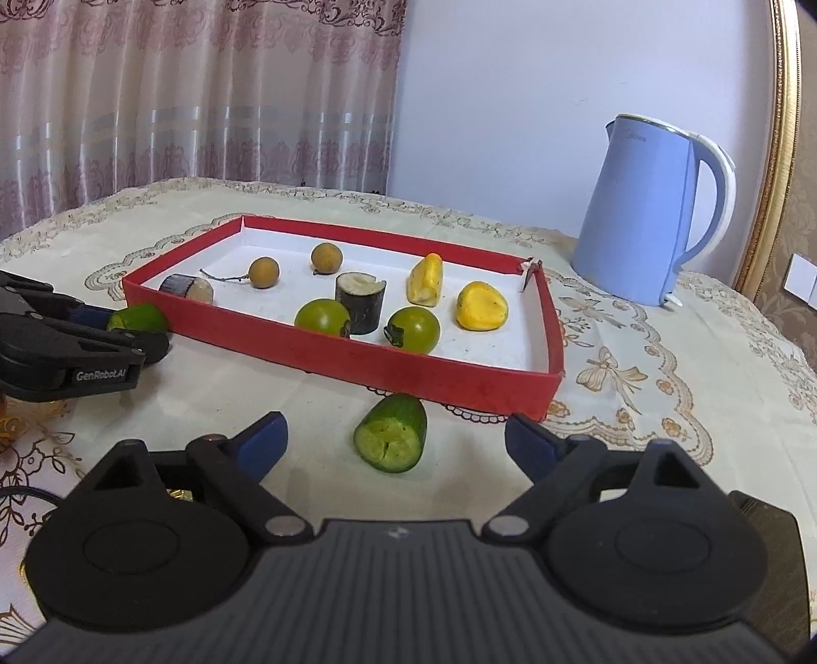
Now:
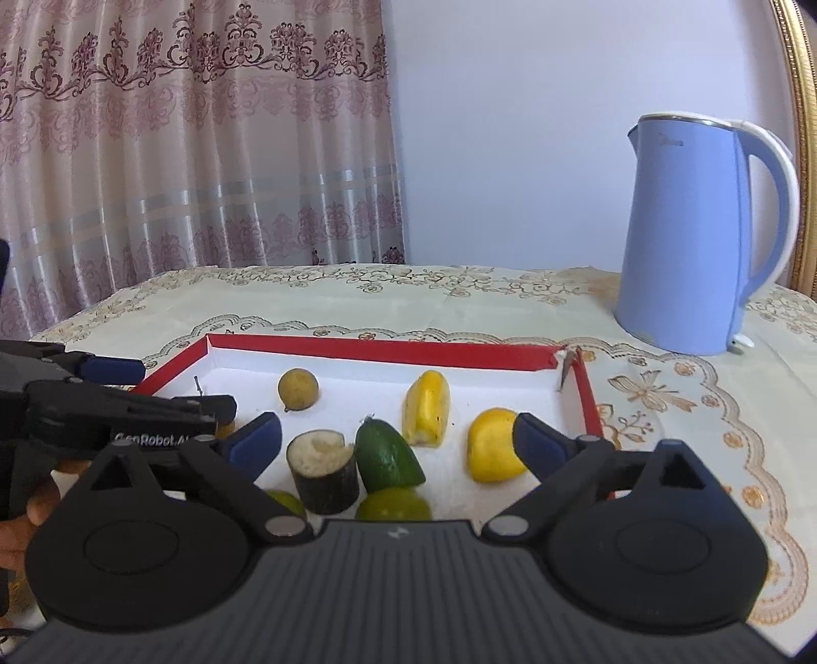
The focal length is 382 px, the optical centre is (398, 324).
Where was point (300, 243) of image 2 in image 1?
[293, 172]
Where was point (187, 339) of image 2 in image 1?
[209, 226]
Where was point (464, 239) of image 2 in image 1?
[444, 194]
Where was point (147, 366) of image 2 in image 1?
[174, 242]
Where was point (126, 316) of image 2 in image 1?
[140, 208]
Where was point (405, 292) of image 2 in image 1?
[400, 217]
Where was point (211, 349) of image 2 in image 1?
[243, 228]
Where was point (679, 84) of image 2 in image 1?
[670, 98]
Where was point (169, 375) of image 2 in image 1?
[211, 241]
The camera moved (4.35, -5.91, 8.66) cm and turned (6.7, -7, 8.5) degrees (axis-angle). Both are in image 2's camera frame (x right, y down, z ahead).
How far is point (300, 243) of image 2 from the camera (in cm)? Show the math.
In image 1: (293, 172)
Lens distortion: too large to triangulate
Estimated depth ~ 110.6 cm
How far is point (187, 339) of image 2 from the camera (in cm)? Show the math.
In image 1: (209, 226)
Lens distortion: too large to triangulate
Estimated depth ~ 40.3 cm
